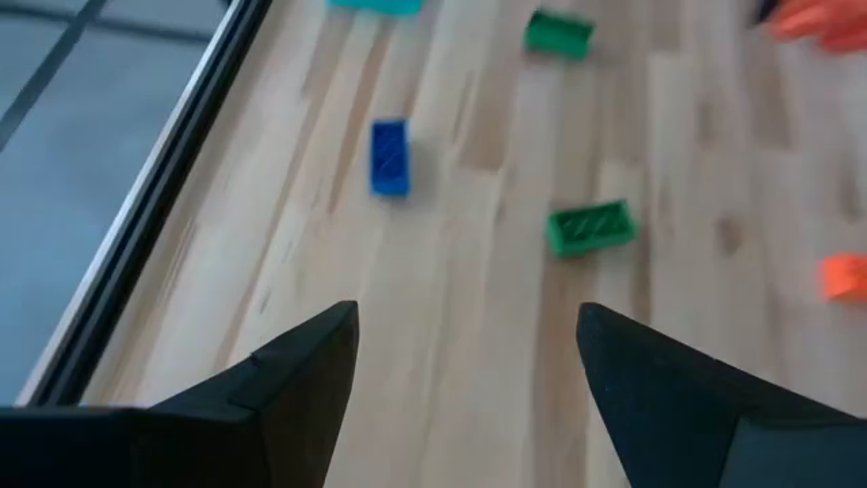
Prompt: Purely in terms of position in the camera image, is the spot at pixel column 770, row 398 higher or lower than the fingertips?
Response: lower

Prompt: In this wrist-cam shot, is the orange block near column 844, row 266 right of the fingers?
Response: yes

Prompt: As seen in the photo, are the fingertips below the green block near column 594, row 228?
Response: yes

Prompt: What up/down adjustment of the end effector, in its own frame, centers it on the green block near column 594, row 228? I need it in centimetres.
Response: down 4.9 cm

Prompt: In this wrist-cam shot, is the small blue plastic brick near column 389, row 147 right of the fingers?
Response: no

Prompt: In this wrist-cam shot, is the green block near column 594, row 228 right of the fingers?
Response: yes

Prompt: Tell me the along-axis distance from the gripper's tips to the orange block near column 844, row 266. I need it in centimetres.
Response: about 21.7 cm

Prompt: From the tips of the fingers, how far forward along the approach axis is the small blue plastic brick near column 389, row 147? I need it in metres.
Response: about 0.288 m

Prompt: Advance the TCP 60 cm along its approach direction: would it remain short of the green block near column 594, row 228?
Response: no

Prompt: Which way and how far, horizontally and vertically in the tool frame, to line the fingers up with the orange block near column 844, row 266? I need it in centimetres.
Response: right 30.6 cm / down 7.3 cm

